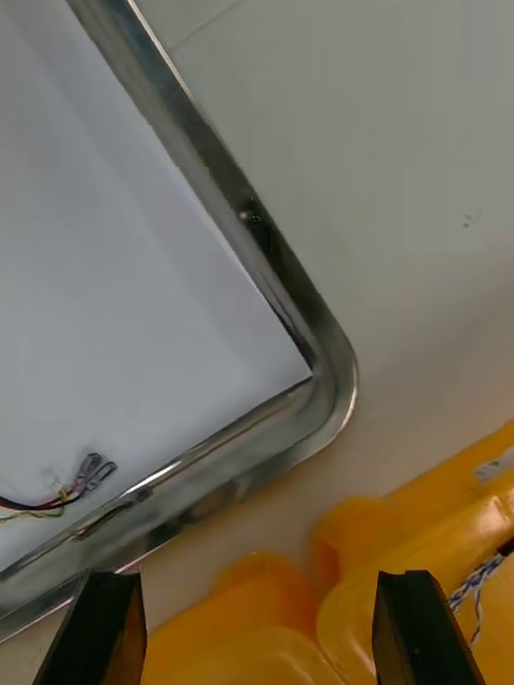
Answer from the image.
Query: For this image, determine the depth of pixel 23,296. I need it in millimetres.
Result: Looks like 248 millimetres.
Query: What depth would a depth sensor at the camera report for pixel 133,531 in millimetres?
Result: 244 millimetres, roughly.
Query: I want the depth gap: how far behind pixel 214,684 is pixel 438,388 in millimetres?
Result: Just about 47 millimetres.
Query: Along the viewing direction, how far away is pixel 481,36 in millimetres?
Result: Somewhere near 231 millimetres.
Query: Depth estimate for pixel 76,554, please. I need it in millimetres.
Result: It's 255 millimetres away.
